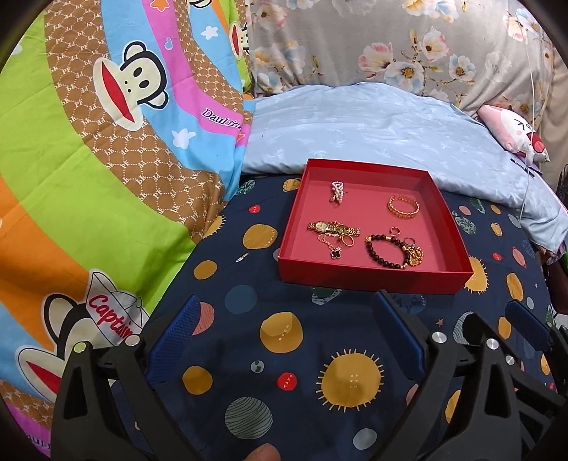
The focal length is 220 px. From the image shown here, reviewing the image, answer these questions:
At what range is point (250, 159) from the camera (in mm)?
435

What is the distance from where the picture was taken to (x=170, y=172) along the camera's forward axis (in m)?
0.345

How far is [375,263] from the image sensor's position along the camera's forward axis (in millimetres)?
273

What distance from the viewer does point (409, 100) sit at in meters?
0.782

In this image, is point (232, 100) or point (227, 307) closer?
point (227, 307)

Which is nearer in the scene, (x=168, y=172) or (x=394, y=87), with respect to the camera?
(x=168, y=172)

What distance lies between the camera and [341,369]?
0.184 meters

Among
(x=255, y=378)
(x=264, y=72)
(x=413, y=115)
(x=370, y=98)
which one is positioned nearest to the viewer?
(x=255, y=378)

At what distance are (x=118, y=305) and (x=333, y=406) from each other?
270mm

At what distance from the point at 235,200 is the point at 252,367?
300 millimetres

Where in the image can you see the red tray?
(373, 275)

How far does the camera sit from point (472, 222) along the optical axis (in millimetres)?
305

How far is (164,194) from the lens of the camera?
0.317 metres

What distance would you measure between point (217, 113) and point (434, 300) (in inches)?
23.93

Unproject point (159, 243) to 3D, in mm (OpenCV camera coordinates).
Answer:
(-173, 19, 268)

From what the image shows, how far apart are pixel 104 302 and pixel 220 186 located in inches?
10.80

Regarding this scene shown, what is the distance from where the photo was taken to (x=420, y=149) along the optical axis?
443 millimetres

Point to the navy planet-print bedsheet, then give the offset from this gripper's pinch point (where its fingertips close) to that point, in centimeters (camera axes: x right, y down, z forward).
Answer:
[284, 354], offset (0.0, 9.5, 7.1)

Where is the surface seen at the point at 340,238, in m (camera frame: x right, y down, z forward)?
(0.080, 0.012, 0.306)
